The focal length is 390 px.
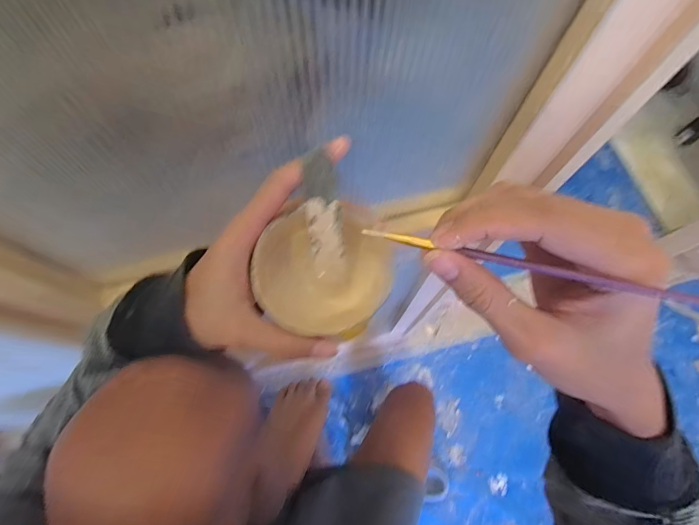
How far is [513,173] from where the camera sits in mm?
362

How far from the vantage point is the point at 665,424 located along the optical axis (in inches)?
8.20

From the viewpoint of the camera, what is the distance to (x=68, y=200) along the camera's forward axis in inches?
33.48

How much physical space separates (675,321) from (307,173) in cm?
152.3

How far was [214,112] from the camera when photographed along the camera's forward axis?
1.066 m

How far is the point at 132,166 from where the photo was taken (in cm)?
99.9

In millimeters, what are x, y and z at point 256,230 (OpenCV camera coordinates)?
(-56, -20, 237)

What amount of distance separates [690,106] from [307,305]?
1949mm

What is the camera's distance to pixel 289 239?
0.276 meters

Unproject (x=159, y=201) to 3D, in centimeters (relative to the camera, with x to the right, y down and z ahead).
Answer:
(-52.9, -16.8, 107.8)

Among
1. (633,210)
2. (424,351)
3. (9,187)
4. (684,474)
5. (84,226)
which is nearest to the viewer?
(684,474)

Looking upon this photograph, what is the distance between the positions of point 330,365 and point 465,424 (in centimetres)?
43.0

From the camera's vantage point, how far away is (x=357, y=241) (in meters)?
0.251

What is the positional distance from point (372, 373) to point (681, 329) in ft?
3.273

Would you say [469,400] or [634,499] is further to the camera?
[469,400]

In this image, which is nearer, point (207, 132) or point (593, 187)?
point (207, 132)

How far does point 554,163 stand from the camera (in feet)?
1.144

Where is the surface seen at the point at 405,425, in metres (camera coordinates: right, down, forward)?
(0.099, 0.287, 0.699)

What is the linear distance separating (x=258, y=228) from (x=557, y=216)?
16.0 cm

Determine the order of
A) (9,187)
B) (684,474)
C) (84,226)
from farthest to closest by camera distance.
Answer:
(84,226), (9,187), (684,474)

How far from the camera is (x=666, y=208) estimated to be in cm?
141.2

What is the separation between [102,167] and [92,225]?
14.1 cm

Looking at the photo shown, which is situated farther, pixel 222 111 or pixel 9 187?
pixel 222 111
